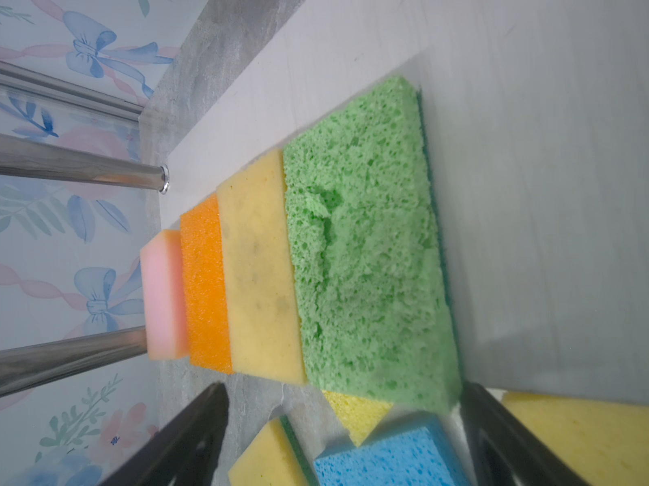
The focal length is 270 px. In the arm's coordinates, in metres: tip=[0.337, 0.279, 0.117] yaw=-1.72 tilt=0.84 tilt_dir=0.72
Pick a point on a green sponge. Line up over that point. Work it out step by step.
Green sponge: at (379, 348)
Going straight down, the gripper lands at: (383, 377)
Error right in the picture ≈ -0.002 m
Error up in the picture ≈ 0.011 m
Picture right, in the arm's axes = (cos(yaw), sin(yaw)) = (cos(-1.72), sin(-1.72)) = (-0.149, -0.989)
Picture up, in the arm's axes = (-sin(yaw), cos(yaw)) = (0.989, -0.149)
Move = error right × picture right + error up × picture up = -0.002 × (-0.149, -0.989) + 0.011 × (0.989, -0.149) = (0.011, 0.000) m
New position = tip + move = (0.337, 0.279) + (0.011, 0.000) = (0.348, 0.279) m
Distance to move = √(0.011² + 0.000²) = 0.011 m
Lined up before the move (within 0.02 m)? 0.011 < 0.02, so yes
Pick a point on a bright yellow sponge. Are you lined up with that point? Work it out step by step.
Bright yellow sponge: at (360, 414)
Going straight down, the gripper lands at: (383, 377)
Error right in the picture ≈ -0.063 m
Error up in the picture ≈ -0.062 m
Picture right, in the arm's axes = (cos(yaw), sin(yaw)) = (cos(-1.72), sin(-1.72)) = (-0.149, -0.989)
Picture up, in the arm's axes = (-sin(yaw), cos(yaw)) = (0.989, -0.149)
Move = error right × picture right + error up × picture up = -0.063 × (-0.149, -0.989) + (-0.062) × (0.989, -0.149) = (-0.052, 0.072) m
New position = tip + move = (0.337, 0.279) + (-0.052, 0.072) = (0.285, 0.351) m
Distance to move = √((-0.052)² + 0.072²) = 0.089 m
Lined up (within 0.02 m)? 0.089 ≥ 0.02, so no
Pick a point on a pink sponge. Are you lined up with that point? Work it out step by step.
Pink sponge: at (163, 301)
Going straight down, the gripper lands at: (383, 377)
Error right in the picture ≈ -0.212 m
Error up in the picture ≈ 0.010 m
Picture right, in the arm's axes = (cos(yaw), sin(yaw)) = (cos(-1.72), sin(-1.72)) = (-0.149, -0.989)
Picture up, in the arm's axes = (-sin(yaw), cos(yaw)) = (0.989, -0.149)
Move = error right × picture right + error up × picture up = -0.212 × (-0.149, -0.989) + 0.010 × (0.989, -0.149) = (0.041, 0.208) m
New position = tip + move = (0.337, 0.279) + (0.041, 0.208) = (0.378, 0.487) m
Distance to move = √(0.041² + 0.208²) = 0.212 m
Lined up (within 0.02 m)? 0.212 ≥ 0.02, so no
